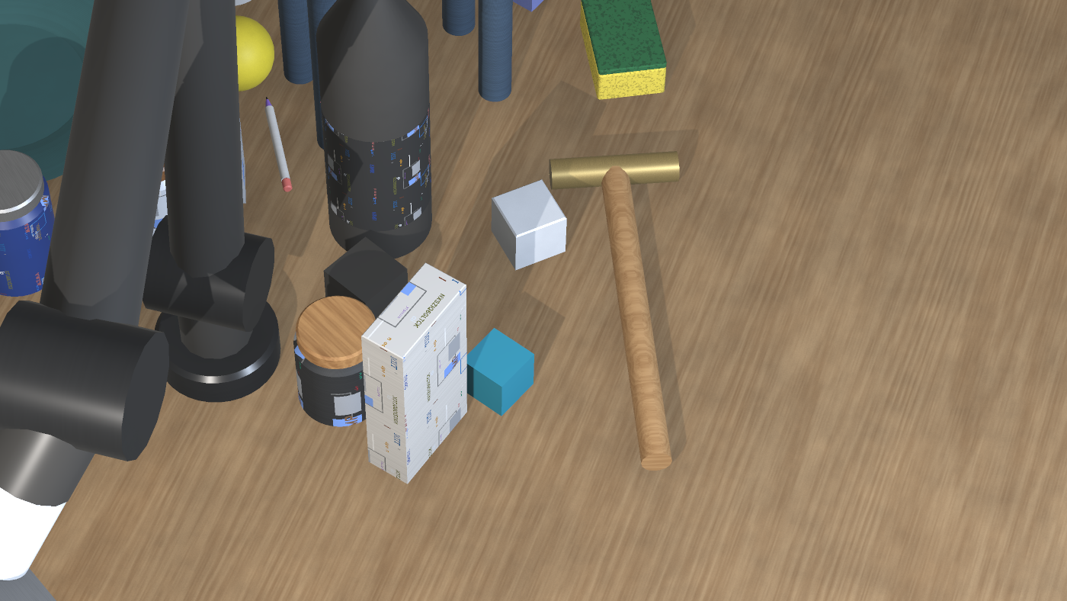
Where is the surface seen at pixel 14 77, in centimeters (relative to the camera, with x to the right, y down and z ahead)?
(-46.0, -19.8, 240.0)

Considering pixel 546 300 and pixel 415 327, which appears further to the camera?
pixel 546 300

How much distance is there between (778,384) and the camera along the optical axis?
2.220 metres

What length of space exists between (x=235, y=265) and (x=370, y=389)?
145mm

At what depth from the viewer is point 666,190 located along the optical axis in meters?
2.341

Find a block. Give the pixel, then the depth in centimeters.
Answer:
(499,371), 217.2 centimeters

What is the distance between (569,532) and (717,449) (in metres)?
0.144

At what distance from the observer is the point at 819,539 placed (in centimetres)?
213.2

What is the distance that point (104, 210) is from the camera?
5.205 feet

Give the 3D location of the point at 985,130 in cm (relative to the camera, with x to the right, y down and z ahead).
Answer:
(39.8, -14.9, 238.7)

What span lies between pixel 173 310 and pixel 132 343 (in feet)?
1.964

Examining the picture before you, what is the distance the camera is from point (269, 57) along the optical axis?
7.774 ft

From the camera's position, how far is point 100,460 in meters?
2.165

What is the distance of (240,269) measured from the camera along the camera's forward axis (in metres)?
2.099

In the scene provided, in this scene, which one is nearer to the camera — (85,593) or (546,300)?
(85,593)

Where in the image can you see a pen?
[277,146]

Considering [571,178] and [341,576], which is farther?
[571,178]

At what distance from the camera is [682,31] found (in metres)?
2.452

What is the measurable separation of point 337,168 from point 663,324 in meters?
0.300
